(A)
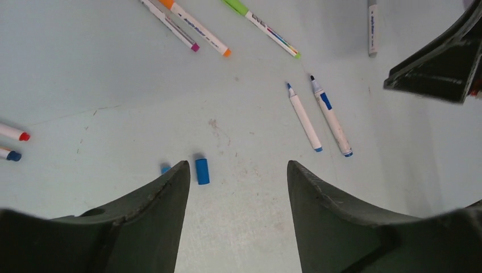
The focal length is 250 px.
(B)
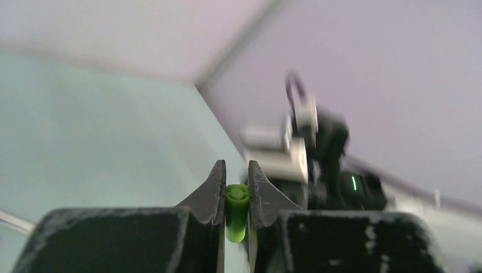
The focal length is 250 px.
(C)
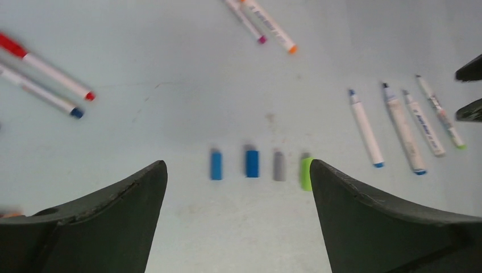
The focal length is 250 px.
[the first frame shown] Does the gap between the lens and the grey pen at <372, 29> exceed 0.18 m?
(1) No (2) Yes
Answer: (2)
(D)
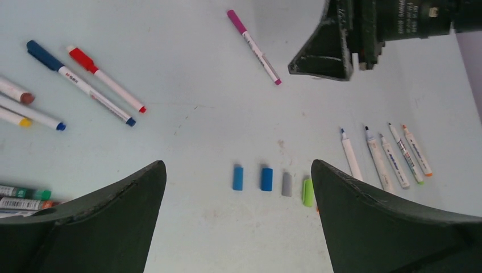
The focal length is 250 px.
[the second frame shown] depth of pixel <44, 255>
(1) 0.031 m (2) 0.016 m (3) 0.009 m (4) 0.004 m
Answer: (1)
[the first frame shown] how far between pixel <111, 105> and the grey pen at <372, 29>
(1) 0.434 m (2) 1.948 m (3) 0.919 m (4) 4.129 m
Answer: (1)
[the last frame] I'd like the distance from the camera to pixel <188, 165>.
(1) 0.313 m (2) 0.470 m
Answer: (1)
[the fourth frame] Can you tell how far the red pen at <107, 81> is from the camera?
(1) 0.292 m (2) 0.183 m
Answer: (1)
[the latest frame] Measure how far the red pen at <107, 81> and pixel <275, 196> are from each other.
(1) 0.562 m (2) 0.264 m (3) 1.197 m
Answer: (2)
